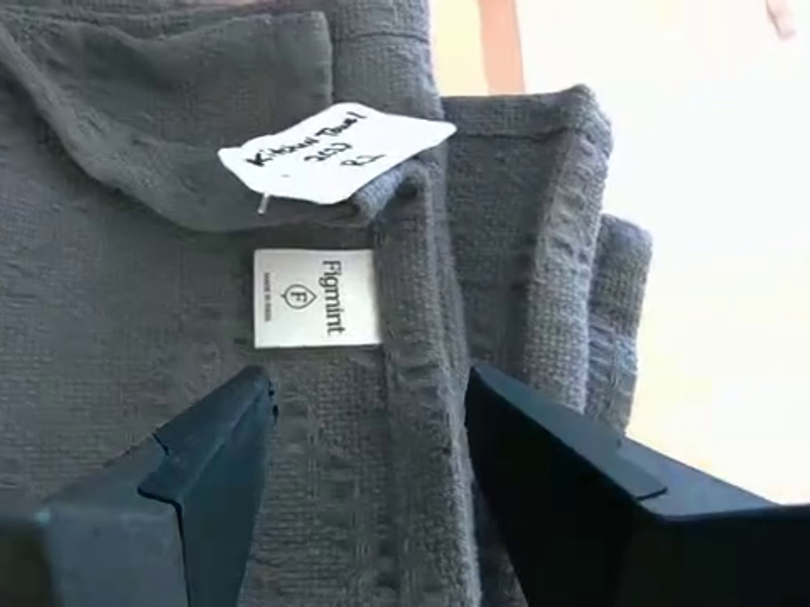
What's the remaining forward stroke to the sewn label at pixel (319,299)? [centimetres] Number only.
4.8
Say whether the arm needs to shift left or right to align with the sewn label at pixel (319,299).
left
